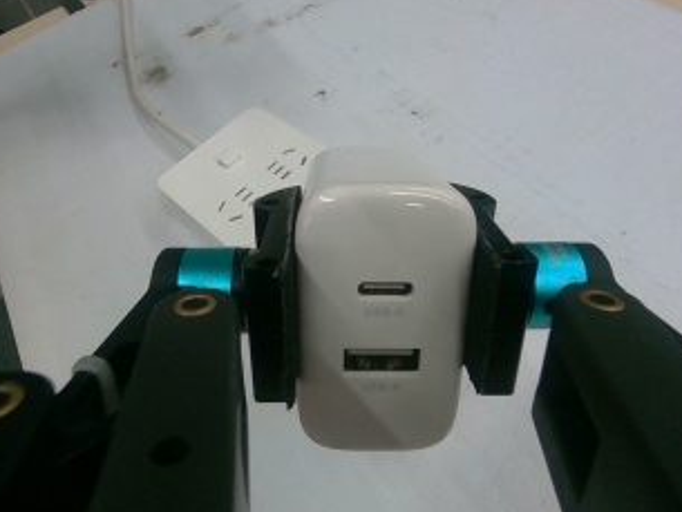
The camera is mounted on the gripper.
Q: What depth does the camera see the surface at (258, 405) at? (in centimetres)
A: Depth: 24 centimetres.
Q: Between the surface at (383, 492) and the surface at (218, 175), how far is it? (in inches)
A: The distance is about 8 inches.
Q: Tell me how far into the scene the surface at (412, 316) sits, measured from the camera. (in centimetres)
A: Maybe 9 centimetres.
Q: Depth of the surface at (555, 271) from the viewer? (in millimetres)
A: That's 89 millimetres.
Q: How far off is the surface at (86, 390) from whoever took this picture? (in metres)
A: Roughly 0.07 metres from the viewpoint.
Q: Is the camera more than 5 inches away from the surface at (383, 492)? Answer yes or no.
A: yes
